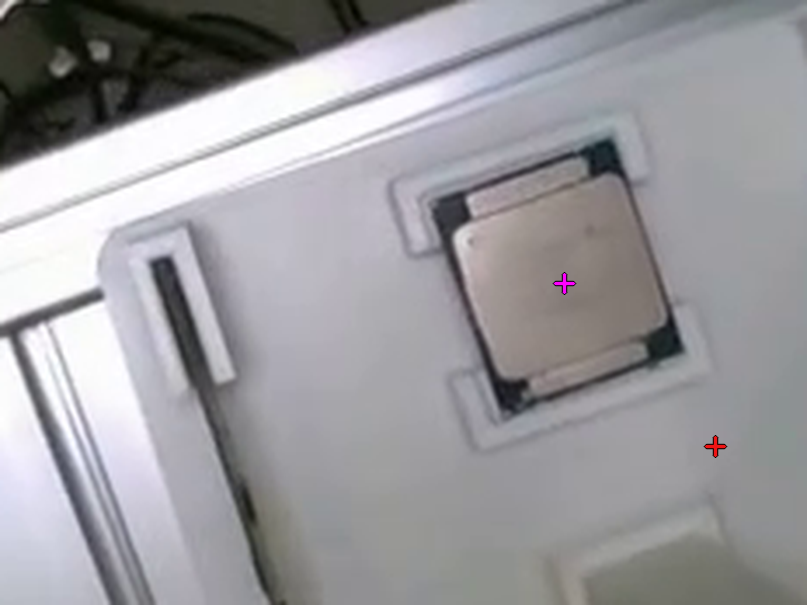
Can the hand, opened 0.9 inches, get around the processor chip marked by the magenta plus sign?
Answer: No
